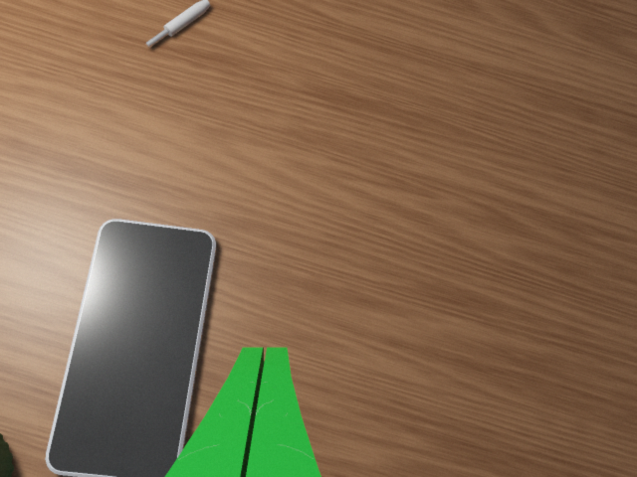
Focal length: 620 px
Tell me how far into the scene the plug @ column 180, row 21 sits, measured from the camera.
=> 423 mm
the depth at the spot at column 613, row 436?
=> 367 mm
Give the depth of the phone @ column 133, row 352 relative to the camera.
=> 346 mm
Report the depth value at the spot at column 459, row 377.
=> 369 mm
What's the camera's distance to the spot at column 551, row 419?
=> 367 mm
